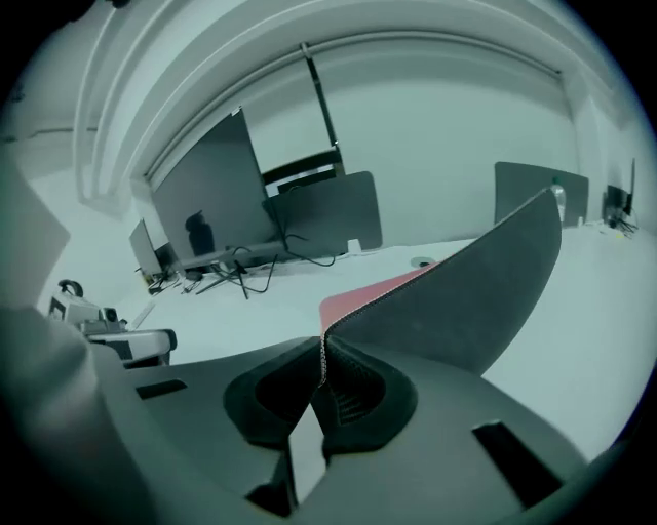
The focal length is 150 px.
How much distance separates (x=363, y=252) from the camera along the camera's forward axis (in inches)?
19.59

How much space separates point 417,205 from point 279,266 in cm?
66.8

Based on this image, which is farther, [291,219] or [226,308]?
[291,219]

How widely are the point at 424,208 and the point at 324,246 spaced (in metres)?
0.519

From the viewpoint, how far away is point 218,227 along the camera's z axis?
40.3 centimetres

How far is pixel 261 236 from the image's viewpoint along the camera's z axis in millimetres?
381

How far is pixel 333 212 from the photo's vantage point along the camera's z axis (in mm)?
467

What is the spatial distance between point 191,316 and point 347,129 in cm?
95.6

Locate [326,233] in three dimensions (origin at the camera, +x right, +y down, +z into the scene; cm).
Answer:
(0.0, -8.8, 50.1)

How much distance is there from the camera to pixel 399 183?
624 mm

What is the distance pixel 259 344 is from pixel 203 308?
1.049 feet

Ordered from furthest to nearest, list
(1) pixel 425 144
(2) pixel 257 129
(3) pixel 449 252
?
1. (2) pixel 257 129
2. (1) pixel 425 144
3. (3) pixel 449 252

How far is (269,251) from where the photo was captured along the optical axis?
39.9 centimetres

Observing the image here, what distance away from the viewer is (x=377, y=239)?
0.473m

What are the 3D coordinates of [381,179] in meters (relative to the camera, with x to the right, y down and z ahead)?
(0.248, -0.366, 0.640)

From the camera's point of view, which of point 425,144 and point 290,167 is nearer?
point 425,144

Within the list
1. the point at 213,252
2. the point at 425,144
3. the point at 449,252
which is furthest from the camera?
the point at 425,144

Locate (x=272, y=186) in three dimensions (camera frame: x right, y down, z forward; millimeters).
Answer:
(-298, -408, 779)

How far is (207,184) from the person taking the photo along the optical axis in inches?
13.39

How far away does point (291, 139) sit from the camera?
2.107ft

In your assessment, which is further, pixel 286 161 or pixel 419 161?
pixel 286 161

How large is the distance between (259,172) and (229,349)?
384mm

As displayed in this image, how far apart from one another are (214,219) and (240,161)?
199mm
